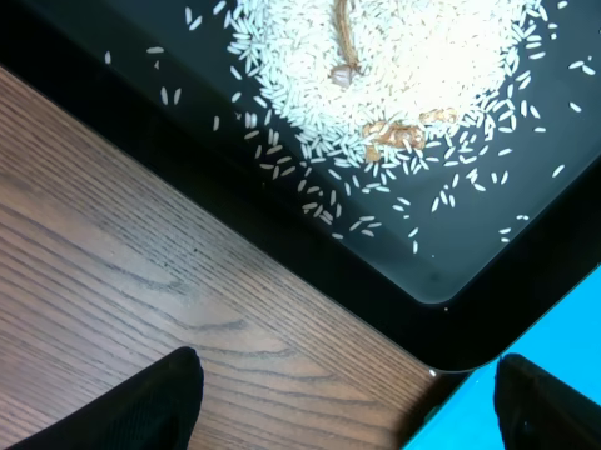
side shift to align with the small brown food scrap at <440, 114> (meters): right 0.040
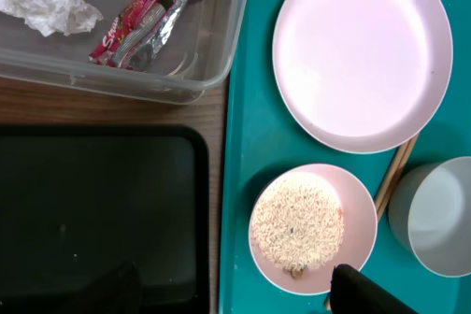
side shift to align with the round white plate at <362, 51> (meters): right 0.126
